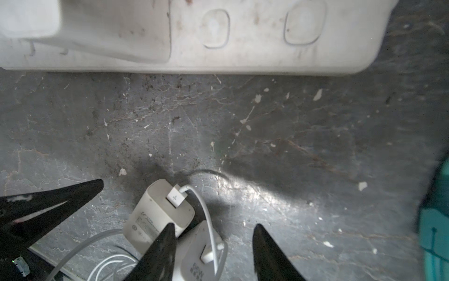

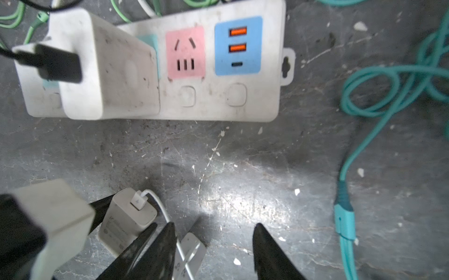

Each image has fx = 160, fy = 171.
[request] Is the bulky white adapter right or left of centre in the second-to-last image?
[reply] left
